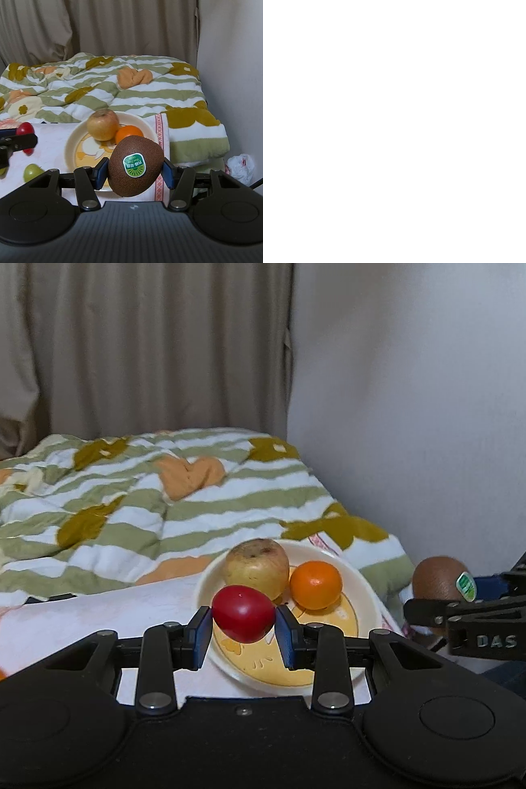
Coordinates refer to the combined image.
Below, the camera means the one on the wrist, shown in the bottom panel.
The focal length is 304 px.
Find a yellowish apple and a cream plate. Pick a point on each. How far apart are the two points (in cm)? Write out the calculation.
Yellowish apple: pixel (257, 570), depth ≈ 30.0 cm
Cream plate: pixel (368, 607), depth ≈ 31.4 cm
Difference across the image ≈ 13.3 cm
Depth difference = 31.4 - 30.0 = 1.4 cm
Distance = sqrt(difference across the image^2 + depth difference^2) = sqrt(13.3^2 + 1.4^2) = 13.4 cm
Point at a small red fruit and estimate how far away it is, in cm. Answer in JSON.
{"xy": [243, 613], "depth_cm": 13.8}
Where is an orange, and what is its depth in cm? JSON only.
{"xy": [315, 584], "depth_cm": 31.5}
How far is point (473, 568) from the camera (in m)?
0.586
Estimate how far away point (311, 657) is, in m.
0.105
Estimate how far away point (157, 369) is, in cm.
109.7
